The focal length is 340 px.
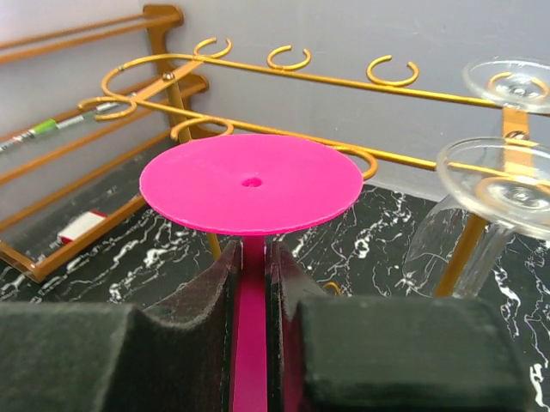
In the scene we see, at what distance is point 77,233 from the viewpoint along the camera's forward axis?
0.574m

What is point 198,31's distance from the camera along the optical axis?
27.71 inches

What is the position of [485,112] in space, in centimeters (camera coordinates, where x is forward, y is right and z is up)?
(54.8, 34.3, 15.8)

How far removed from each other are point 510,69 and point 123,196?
2.167ft

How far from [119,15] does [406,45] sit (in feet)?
1.871

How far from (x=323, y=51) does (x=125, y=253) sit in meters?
0.500

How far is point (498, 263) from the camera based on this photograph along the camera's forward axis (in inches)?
20.70

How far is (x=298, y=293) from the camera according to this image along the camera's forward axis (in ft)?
0.281

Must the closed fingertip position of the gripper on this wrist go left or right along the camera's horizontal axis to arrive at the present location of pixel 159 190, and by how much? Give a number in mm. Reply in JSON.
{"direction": "left", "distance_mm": 29}

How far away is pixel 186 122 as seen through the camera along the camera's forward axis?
196mm

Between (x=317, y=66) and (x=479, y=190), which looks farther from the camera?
(x=317, y=66)

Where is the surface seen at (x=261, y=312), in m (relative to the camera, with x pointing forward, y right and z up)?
(0.124, -0.005, -0.038)

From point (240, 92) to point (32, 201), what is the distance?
0.464 metres

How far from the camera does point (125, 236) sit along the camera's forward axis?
0.597 metres

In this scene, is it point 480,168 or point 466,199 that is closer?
point 466,199

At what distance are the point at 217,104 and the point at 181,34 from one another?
0.531 feet

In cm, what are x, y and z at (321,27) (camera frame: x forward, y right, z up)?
(59.1, 8.1, 32.1)

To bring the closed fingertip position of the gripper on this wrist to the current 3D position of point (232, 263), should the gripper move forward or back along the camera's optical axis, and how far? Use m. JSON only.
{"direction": "back", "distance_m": 0.038}

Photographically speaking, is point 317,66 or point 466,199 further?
point 317,66

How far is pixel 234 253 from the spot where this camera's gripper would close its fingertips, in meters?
0.028

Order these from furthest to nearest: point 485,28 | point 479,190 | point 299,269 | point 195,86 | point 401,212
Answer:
point 195,86 → point 401,212 → point 485,28 → point 479,190 → point 299,269

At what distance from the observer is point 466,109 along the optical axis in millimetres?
558

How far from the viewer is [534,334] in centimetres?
43.5

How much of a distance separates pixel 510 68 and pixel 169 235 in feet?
1.729

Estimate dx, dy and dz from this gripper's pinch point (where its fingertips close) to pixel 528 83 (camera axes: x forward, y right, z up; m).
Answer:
(0.055, 0.163, 0.094)

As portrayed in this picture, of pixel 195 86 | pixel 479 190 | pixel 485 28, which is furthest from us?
pixel 195 86

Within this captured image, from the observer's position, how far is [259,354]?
0.124 m
